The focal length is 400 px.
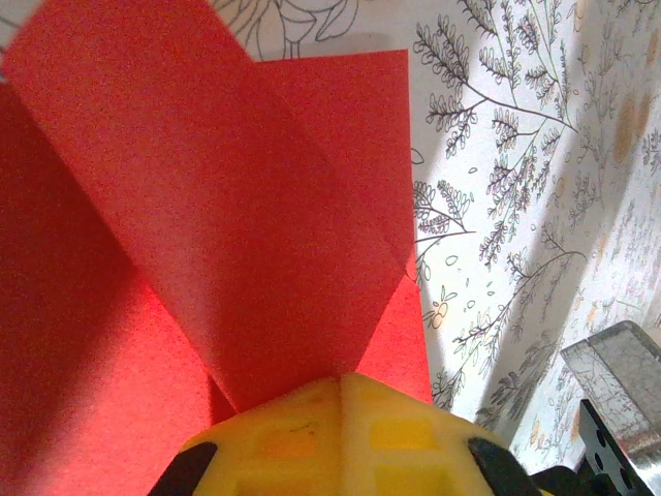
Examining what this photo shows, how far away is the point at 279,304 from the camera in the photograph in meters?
0.076

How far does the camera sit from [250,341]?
7.3cm

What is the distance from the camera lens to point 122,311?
6.0 centimetres

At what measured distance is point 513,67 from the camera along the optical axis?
0.125 meters

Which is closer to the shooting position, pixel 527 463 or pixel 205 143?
pixel 205 143

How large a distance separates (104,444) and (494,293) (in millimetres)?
128

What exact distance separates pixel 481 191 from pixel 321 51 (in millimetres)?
73

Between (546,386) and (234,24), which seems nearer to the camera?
(234,24)

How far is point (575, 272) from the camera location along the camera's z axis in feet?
0.703

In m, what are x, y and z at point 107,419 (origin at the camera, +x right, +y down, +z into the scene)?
(-0.035, 0.026, 0.062)

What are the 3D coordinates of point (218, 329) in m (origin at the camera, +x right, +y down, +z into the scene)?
(-0.020, 0.014, 0.069)

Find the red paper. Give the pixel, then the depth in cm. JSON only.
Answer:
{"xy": [207, 207], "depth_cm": 6.3}

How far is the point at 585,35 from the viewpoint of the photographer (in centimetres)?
16.1

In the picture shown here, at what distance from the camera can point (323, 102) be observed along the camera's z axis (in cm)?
7.5

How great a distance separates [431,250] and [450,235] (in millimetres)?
10

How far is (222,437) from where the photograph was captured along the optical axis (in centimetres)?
6.6

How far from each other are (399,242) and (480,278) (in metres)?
0.053

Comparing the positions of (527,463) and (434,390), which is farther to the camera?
(527,463)
